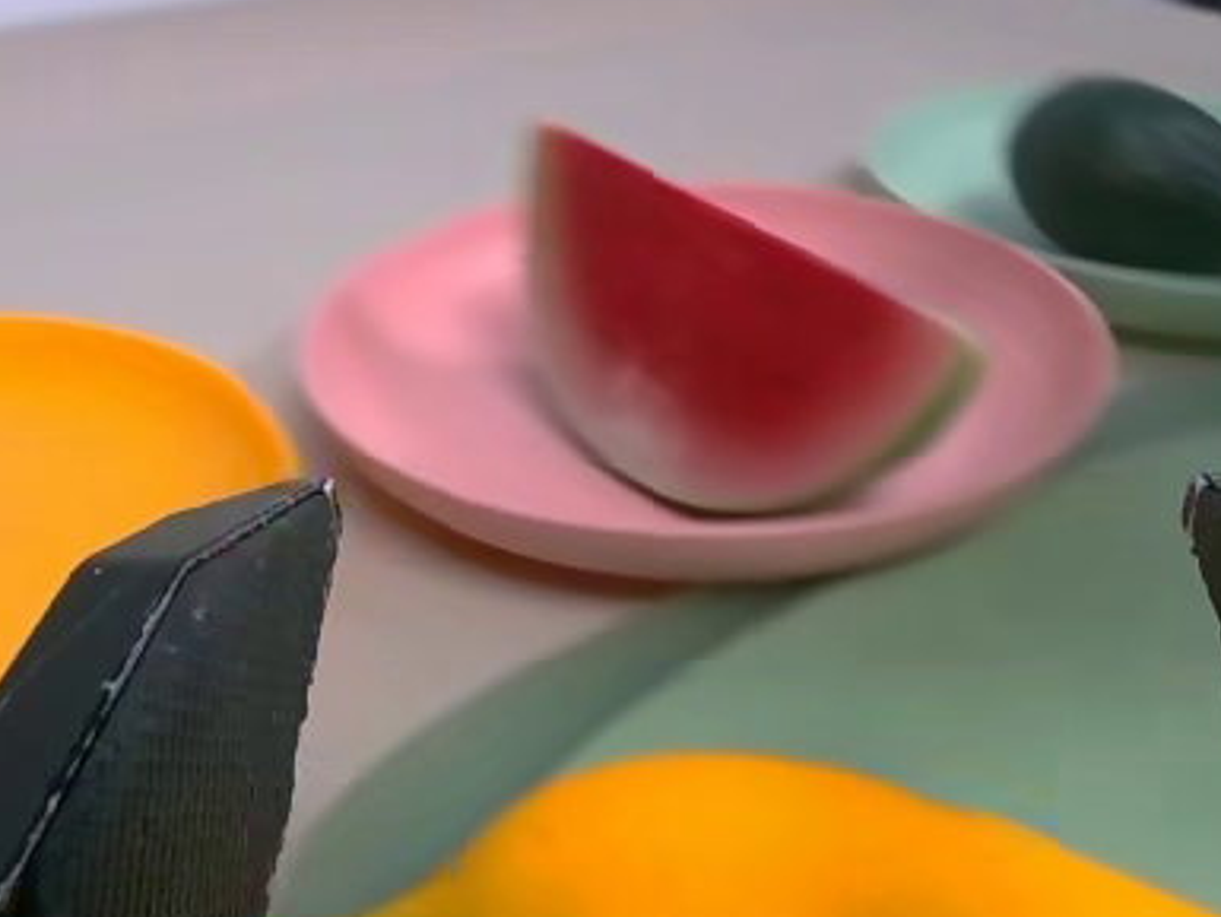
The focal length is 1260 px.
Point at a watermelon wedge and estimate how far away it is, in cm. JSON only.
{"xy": [727, 366], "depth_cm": 27.3}
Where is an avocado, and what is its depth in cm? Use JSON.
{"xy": [1130, 176], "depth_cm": 37.4}
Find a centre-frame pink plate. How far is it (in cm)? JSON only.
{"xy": [417, 376], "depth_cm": 31.6}
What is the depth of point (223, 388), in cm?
29.5
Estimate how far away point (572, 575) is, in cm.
25.7
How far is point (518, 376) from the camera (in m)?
0.322
